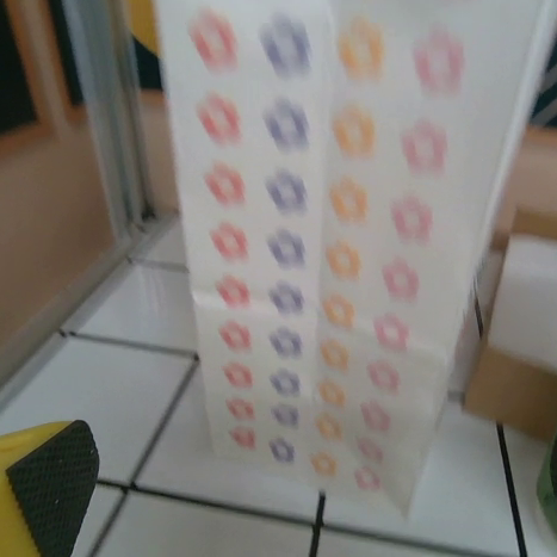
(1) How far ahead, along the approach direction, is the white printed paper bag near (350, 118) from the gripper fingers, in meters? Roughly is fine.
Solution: About 0.08 meters along the axis.
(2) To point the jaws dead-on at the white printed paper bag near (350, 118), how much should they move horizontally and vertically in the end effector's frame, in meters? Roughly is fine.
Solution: The gripper should go 0.01 meters to the right and 0.05 meters up.
